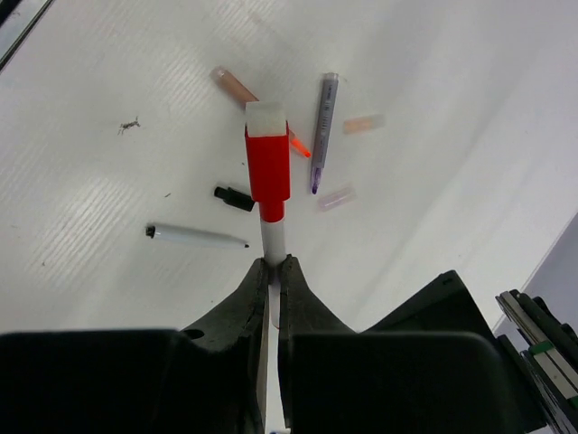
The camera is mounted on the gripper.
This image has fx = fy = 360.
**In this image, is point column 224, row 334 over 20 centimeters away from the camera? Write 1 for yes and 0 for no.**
0

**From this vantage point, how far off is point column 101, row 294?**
27 centimeters.

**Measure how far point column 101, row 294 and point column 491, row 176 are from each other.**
46 centimeters.

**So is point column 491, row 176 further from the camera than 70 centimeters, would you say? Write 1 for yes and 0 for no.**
0

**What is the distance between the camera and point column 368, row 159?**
36 centimeters.

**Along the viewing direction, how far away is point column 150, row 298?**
29 centimeters.

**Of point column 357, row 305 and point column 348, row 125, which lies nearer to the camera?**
Point column 348, row 125.

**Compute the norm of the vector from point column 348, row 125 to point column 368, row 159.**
4 centimeters.

